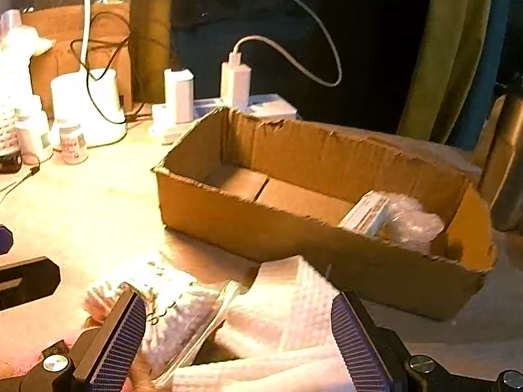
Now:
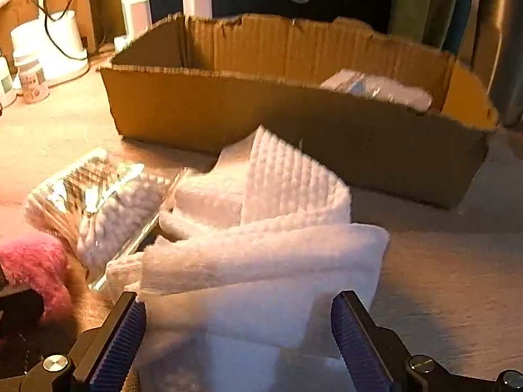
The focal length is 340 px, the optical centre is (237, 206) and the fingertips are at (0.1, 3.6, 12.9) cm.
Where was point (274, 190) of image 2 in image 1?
[311, 321]
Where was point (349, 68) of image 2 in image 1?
[376, 186]
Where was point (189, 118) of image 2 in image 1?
[233, 229]
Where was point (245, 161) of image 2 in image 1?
[285, 285]
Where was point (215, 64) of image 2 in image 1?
[252, 159]
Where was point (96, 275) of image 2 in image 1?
[158, 372]
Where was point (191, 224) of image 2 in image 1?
[240, 339]
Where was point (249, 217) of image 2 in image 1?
[289, 340]
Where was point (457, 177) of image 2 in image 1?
[455, 301]
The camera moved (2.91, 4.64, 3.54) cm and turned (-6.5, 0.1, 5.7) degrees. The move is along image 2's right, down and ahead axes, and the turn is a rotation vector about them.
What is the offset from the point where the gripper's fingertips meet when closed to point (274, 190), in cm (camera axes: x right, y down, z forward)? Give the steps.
In image 1: (311, 321)
Lens distortion: too large to triangulate
Depth ≈ 14.9 cm
Right of the camera = (x − centre x) × depth / focal length = (274 − 237) × 14.9 / 340 = 1.6 cm
Down from the camera = (y − centre y) × depth / focal length = (190 − 206) × 14.9 / 340 = -0.7 cm
From the fingertips = (right, down, depth) − fingertips = (1.6, -0.7, 14.9) − (0.1, 3.6, 12.9) = (1.5, -4.3, 2.0) cm
If I closed now, would that point be between the fingertips? no
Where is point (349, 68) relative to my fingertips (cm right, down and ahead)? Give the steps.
In image 1: (376, 186)
Lens distortion: too large to triangulate
Depth ≈ 26.4 cm
Right of the camera ≈ 9.6 cm
Down from the camera ≈ -11.9 cm
From the fingertips = (right, down, depth) − fingertips = (9.6, -11.9, 26.4) − (0.1, 3.6, 12.9) = (9.5, -15.5, 13.5) cm
If I closed now, would that point be between the fingertips? no
